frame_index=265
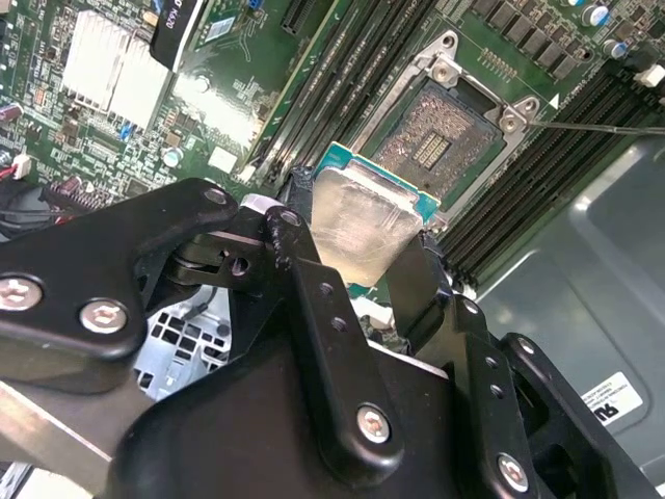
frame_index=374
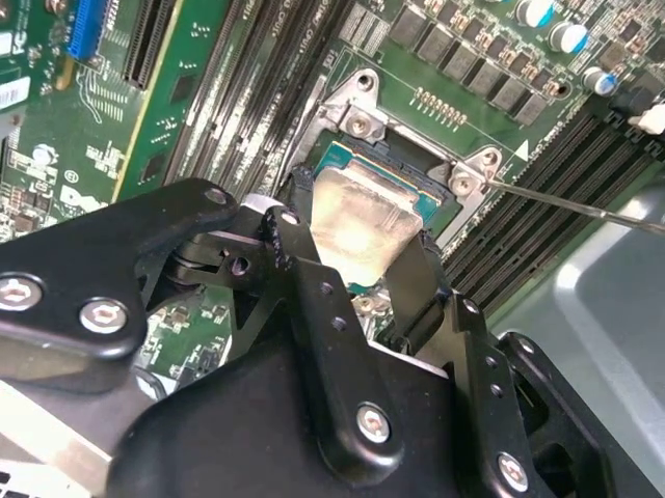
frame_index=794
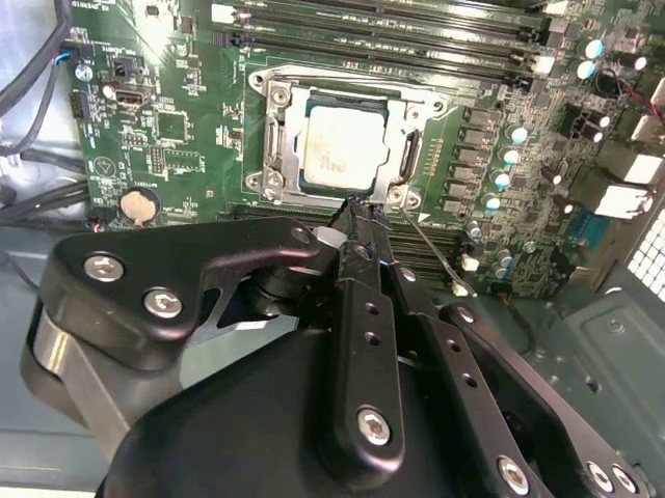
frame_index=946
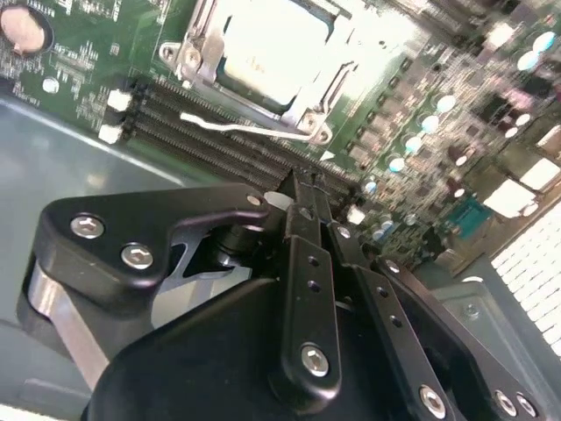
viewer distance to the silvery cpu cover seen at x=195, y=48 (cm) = 17.1
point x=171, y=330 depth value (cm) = 6.4
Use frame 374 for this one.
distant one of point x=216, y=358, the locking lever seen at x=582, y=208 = point x=216, y=358
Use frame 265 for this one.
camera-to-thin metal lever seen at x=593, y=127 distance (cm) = 21.7
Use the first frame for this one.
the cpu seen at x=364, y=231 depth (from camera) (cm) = 14.8
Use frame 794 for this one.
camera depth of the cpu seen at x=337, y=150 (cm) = 22.0
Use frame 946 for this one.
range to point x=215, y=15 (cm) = 16.3
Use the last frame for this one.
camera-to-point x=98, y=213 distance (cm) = 7.5
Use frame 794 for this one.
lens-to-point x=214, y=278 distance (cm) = 8.7
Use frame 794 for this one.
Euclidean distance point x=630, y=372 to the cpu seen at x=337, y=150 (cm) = 17.8
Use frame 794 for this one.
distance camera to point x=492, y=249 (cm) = 26.2
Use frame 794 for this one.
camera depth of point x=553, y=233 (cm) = 25.7
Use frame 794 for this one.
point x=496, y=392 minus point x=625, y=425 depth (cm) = -8.3
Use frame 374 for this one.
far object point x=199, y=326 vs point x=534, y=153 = point x=199, y=326
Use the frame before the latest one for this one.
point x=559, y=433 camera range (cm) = 8.5
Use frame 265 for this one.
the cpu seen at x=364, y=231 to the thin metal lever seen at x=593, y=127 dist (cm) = 15.6
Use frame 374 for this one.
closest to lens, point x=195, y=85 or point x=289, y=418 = point x=289, y=418
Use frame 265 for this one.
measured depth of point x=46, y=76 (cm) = 20.9
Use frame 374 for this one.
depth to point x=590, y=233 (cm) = 17.5
